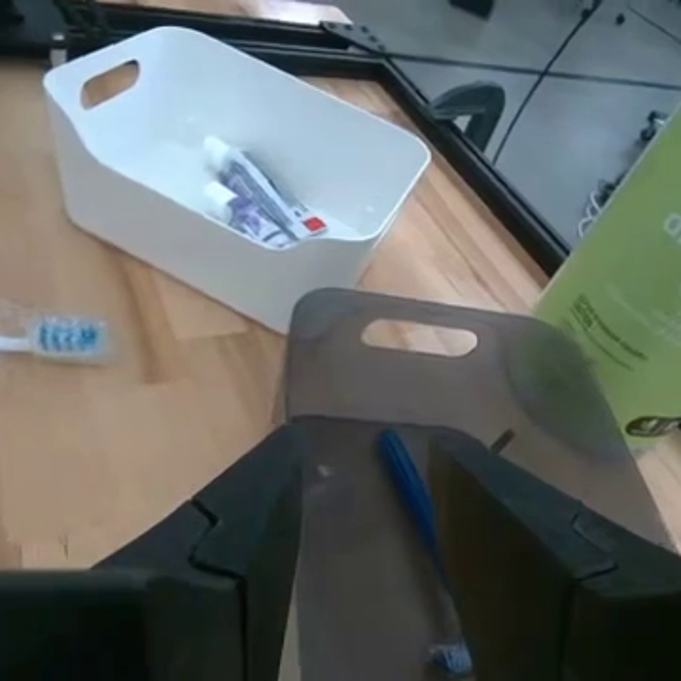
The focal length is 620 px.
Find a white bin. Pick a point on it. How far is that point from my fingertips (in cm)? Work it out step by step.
Where the fingertips would meet: pixel (379, 448), depth ~ 10.9 cm
White bin: pixel (345, 159), depth ~ 40.7 cm
Forward = object depth - fingertip depth = 40.7 - 10.9 = 29.8 cm
Right of the fingertips ~ 0.6 cm
Down from the fingertips ~ -14.1 cm
Straight-line distance = sqrt(forward**2 + right**2 + down**2) = sqrt(29.8**2 + 0.6**2 + (-14.1)**2) = 33.0 cm
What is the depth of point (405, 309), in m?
0.275
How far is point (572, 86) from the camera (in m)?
3.425
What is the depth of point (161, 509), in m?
0.264
